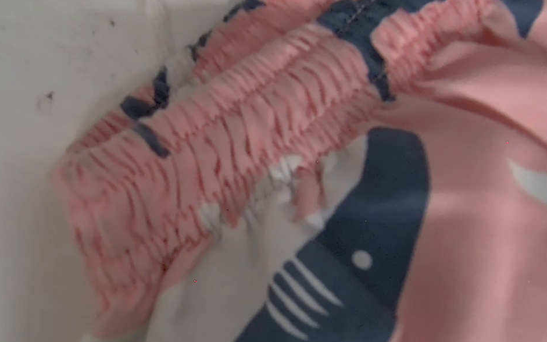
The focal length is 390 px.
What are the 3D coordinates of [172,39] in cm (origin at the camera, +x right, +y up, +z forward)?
(-2.5, 2.9, 9.2)

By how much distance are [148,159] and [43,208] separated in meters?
0.028

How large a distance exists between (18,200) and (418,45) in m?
0.101

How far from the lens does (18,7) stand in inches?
2.99

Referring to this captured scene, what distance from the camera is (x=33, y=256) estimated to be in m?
0.081

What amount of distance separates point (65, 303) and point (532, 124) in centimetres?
11.9

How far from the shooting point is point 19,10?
0.076m

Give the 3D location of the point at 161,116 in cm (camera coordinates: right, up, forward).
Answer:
(-2.5, 1.1, 8.4)

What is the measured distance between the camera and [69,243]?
0.277ft

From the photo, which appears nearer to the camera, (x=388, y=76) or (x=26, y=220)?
(x=26, y=220)

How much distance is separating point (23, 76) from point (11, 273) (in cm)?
4.2

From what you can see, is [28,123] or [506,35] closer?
[28,123]

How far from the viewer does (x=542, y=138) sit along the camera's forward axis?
108mm

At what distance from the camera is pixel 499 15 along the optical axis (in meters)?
0.115

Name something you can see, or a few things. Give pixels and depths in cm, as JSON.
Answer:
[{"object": "gathered waistband", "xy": [222, 132], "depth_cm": 8.7}]

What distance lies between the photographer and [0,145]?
0.249 ft

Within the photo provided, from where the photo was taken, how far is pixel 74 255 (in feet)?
0.280
